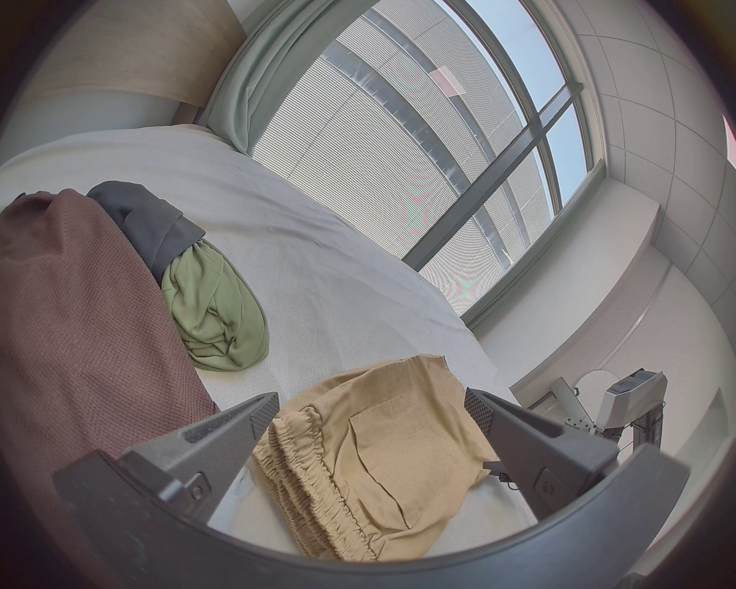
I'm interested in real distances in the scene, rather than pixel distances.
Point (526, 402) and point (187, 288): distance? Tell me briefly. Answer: I'd say 2.757 meters.
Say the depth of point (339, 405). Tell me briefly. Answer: The camera is 0.137 meters from point (339, 405).
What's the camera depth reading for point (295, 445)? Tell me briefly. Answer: About 0.101 meters from the camera.
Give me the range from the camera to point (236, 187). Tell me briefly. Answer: That's 0.395 meters.
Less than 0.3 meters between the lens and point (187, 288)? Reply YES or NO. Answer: YES
